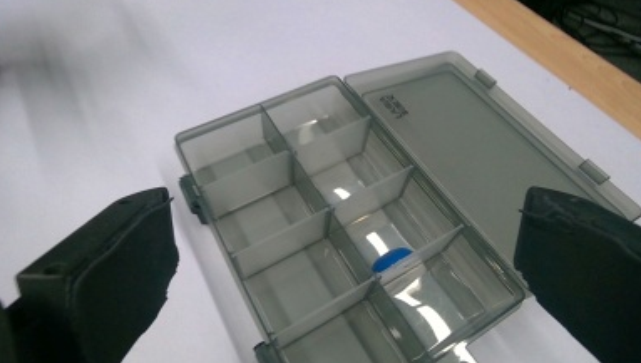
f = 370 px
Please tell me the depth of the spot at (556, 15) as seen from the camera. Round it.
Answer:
146 centimetres.
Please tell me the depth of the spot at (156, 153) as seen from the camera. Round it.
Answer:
28 centimetres.
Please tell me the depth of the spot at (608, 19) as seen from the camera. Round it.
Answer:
149 centimetres.
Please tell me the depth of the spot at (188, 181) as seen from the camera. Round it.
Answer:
23 centimetres.
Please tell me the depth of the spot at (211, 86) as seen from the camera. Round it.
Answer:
33 centimetres.
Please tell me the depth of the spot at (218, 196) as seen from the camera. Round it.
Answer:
23 centimetres.
